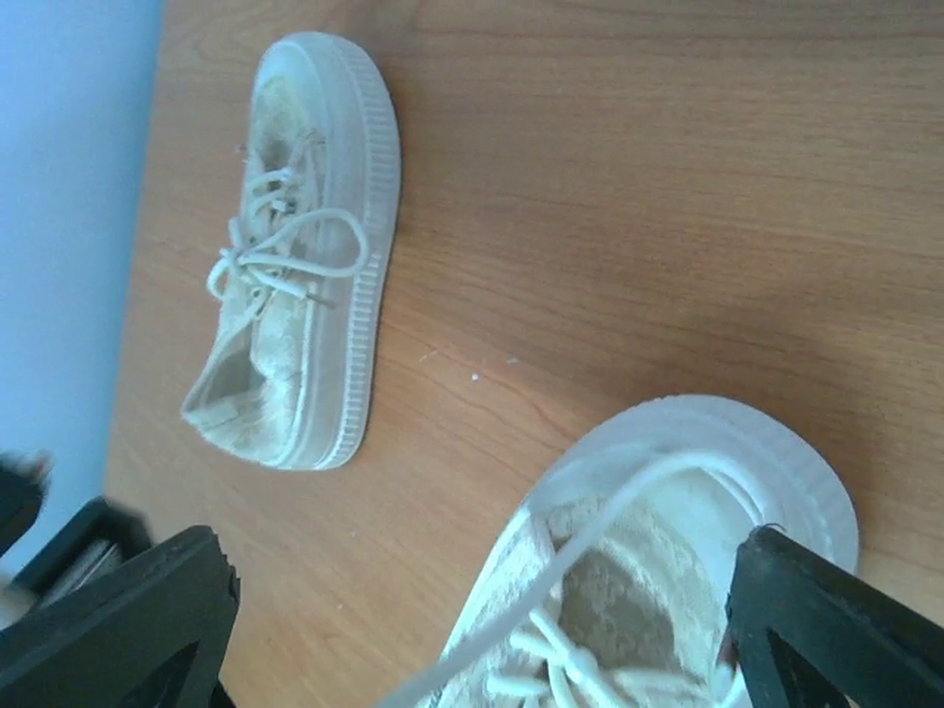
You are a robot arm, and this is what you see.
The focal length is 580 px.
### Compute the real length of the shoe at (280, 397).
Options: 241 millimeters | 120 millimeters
241 millimeters

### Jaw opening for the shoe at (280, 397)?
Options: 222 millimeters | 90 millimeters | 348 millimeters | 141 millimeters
90 millimeters

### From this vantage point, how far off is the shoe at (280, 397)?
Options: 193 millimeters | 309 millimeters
309 millimeters

